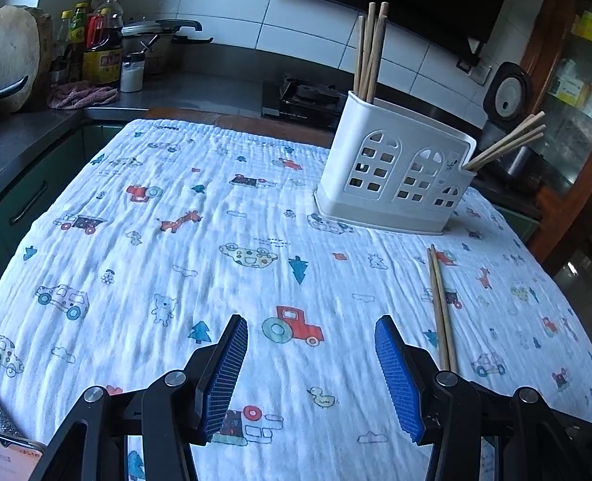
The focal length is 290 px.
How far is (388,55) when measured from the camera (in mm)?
959

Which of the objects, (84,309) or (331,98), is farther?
(331,98)

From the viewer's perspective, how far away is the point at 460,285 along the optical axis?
0.305 metres

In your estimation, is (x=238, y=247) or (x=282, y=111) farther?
(x=282, y=111)

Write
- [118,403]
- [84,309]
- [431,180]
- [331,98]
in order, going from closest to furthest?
1. [118,403]
2. [84,309]
3. [431,180]
4. [331,98]

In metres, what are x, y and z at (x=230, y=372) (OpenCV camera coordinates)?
(-0.023, 0.045, 0.092)

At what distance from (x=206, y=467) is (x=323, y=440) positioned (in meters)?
0.074

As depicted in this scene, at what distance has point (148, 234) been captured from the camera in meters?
0.248

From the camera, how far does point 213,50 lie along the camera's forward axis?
0.872 meters

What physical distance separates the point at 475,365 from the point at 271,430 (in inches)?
7.69

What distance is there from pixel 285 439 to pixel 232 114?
597 millimetres

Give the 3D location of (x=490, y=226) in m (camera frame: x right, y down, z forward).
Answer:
(0.383, -0.030, 0.487)

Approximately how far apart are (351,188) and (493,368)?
24.8cm

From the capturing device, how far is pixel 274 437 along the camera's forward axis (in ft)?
0.480

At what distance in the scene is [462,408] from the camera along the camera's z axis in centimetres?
5.8

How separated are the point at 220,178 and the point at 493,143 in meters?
1.074

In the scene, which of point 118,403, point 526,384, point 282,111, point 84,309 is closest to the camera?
point 118,403

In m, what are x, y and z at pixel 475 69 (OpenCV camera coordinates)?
(0.800, -0.789, 0.975)

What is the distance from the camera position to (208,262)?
9.53 inches

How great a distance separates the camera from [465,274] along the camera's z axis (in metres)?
0.323

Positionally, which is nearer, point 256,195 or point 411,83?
point 256,195

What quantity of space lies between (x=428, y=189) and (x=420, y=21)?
0.961m

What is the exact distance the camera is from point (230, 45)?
34.48 inches
